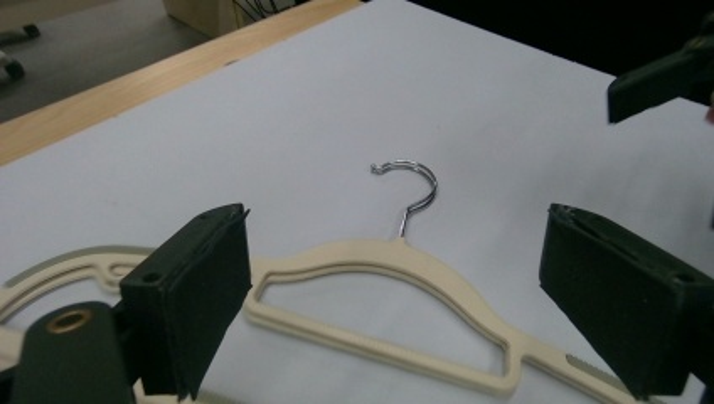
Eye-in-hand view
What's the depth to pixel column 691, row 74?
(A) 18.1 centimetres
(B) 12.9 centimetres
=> A
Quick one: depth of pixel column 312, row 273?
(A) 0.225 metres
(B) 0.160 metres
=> A
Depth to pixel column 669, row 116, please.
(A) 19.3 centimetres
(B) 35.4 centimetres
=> B
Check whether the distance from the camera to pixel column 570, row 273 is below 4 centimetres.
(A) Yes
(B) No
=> B
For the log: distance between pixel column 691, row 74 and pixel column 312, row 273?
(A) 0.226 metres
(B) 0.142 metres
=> A
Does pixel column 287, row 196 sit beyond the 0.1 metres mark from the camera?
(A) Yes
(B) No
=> A
